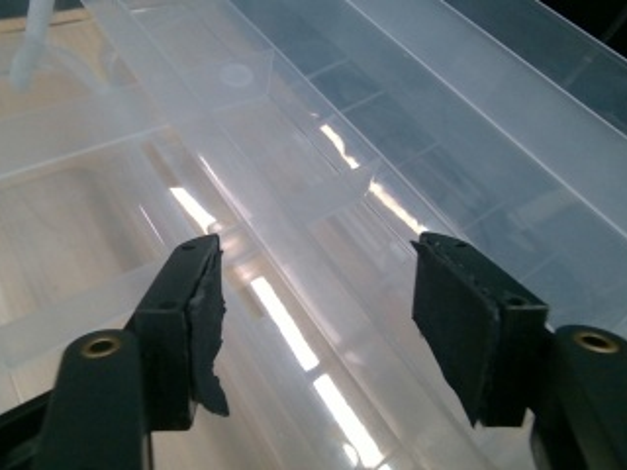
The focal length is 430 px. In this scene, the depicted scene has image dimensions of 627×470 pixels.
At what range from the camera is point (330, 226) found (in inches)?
13.24

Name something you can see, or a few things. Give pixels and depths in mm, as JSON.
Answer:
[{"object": "tray", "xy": [112, 196], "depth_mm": 313}]

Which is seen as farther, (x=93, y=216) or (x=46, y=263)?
(x=93, y=216)

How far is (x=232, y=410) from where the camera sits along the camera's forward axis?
0.249 meters

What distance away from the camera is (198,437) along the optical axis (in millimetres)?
238

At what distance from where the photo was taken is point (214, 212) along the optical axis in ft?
1.064

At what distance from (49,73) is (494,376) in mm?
440

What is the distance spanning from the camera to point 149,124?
1.188 ft

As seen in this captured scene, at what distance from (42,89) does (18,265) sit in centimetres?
18.2

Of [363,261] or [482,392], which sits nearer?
[482,392]

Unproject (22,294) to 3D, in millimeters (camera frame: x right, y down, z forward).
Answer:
(-186, 38, 259)

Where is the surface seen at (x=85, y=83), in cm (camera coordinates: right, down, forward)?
(-21.0, -14.0, 37.5)

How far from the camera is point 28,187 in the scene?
0.303 metres

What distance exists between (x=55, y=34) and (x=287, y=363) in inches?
15.51

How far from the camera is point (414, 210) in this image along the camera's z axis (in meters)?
0.362

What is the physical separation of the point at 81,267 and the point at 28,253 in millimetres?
37

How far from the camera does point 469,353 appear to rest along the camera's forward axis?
8.0 centimetres

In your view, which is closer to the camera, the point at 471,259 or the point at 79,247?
the point at 471,259
